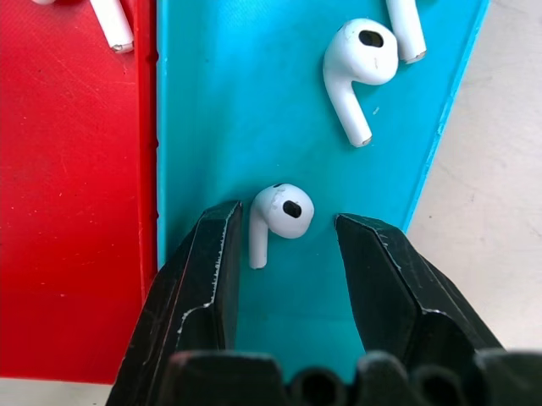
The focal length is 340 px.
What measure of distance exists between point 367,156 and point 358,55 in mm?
31

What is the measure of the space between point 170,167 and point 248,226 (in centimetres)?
3.7

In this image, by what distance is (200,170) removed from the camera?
99 mm

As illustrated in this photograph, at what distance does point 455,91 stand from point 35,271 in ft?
0.471

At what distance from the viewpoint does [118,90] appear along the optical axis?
0.092 m

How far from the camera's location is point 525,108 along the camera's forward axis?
9.5 cm

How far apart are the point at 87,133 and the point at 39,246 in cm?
4.4

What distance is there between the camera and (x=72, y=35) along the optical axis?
0.087 meters

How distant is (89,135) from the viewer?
0.096 metres

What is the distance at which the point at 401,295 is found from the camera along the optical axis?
0.065 m

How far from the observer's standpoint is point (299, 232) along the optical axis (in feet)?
0.322

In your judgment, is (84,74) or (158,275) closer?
(158,275)

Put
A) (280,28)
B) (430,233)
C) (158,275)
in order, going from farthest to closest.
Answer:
1. (430,233)
2. (280,28)
3. (158,275)

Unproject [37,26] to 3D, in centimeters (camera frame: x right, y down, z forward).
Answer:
(-6.0, -4.6, 8.7)

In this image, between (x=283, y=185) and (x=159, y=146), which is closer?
(x=159, y=146)

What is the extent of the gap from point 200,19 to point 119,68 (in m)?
0.026

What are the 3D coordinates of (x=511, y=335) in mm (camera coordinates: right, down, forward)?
(95, 52, 127)

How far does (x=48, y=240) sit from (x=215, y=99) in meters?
0.072

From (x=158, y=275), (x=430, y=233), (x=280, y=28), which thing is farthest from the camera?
(x=430, y=233)

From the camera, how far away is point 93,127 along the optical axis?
95 millimetres

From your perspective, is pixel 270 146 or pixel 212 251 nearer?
pixel 212 251

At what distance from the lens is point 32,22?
0.087 metres

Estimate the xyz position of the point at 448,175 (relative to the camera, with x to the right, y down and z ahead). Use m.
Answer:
(0.056, -0.008, 0.102)
